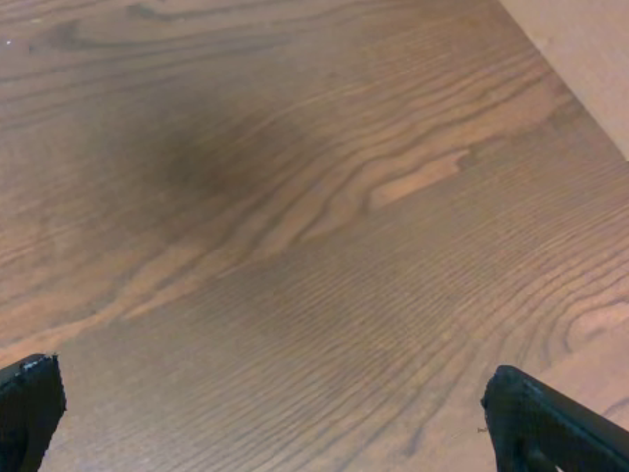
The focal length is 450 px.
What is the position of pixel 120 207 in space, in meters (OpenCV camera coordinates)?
(-0.158, -0.023, 0.352)

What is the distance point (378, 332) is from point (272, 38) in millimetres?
300

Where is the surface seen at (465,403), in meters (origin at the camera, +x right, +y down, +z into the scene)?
(0.115, 0.129, 0.361)

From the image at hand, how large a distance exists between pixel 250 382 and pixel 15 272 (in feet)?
0.639

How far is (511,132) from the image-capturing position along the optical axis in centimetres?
46.6

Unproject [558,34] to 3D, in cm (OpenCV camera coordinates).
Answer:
(25.4, -21.2, 49.4)

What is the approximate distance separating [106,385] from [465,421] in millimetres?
269

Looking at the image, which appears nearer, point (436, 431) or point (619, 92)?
point (436, 431)

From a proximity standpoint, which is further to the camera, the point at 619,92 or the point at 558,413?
the point at 619,92

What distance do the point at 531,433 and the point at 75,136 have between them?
1.274 feet

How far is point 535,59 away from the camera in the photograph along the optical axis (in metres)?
0.509

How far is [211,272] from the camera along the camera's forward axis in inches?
13.81

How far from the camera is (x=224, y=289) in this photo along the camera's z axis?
348mm

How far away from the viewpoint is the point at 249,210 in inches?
14.78

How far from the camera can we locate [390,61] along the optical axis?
1.527ft

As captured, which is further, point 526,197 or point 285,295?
point 526,197

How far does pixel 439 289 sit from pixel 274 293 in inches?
5.49

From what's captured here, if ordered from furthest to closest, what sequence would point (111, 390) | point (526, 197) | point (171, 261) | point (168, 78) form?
point (526, 197) > point (168, 78) > point (171, 261) > point (111, 390)

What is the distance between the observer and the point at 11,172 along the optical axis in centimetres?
34.1

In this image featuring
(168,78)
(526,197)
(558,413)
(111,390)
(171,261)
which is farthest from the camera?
(526,197)

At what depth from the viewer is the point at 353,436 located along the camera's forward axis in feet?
1.095

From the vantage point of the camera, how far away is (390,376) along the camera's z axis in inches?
13.97

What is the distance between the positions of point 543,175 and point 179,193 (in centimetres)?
34.4
